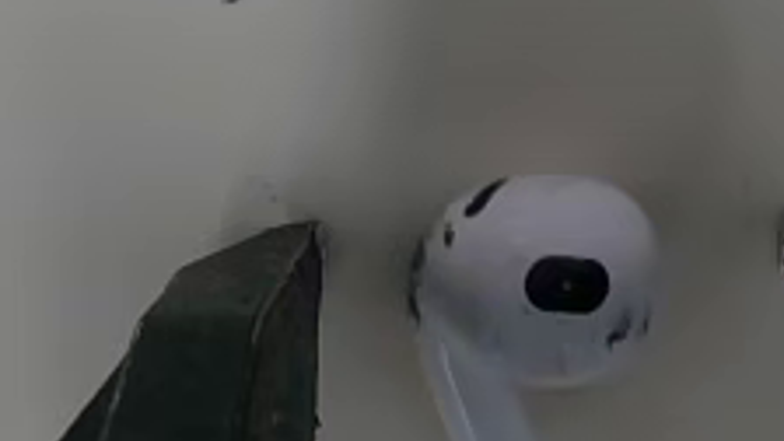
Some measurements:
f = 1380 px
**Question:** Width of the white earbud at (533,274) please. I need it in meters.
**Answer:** Around 0.016 meters, I'd say.

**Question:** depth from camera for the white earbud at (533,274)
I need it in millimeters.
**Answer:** Its depth is about 98 millimeters.

